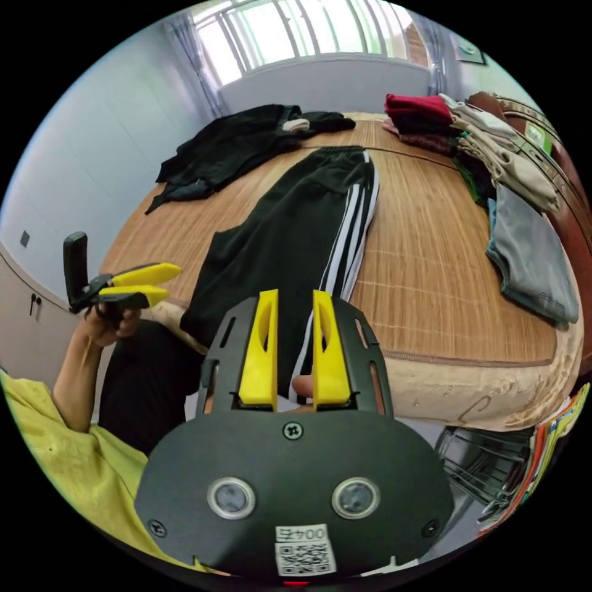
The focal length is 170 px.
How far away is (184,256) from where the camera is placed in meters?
0.393

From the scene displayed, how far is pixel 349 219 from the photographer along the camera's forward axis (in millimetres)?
245

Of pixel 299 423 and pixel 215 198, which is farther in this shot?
pixel 215 198

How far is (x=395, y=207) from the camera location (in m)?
0.311

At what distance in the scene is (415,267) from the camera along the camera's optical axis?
0.814 feet

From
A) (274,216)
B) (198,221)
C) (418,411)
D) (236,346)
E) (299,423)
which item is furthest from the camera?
(198,221)

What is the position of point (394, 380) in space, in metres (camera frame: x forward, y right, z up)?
(0.195, 0.129, -0.105)

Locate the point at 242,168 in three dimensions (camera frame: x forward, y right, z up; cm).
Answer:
(50.6, -20.4, 49.2)

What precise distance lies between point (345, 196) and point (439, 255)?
21.3 centimetres

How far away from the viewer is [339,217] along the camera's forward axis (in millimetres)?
282

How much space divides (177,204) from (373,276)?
815 mm

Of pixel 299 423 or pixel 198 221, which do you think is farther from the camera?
pixel 198 221

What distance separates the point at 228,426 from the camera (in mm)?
44

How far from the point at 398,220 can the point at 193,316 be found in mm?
430

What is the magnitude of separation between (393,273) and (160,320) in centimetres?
49.8

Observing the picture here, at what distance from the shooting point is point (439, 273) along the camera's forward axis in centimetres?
23.4

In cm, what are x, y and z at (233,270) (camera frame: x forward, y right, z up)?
(28.7, -11.3, 5.4)

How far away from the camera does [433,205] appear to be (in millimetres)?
296

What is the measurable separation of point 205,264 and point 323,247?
22.8 cm

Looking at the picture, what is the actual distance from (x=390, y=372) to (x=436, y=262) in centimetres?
20.9

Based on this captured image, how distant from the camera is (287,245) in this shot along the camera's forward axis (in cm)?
27.8

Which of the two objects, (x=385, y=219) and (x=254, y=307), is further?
(x=385, y=219)

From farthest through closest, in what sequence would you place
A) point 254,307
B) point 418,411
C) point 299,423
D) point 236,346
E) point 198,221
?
point 198,221, point 418,411, point 254,307, point 236,346, point 299,423
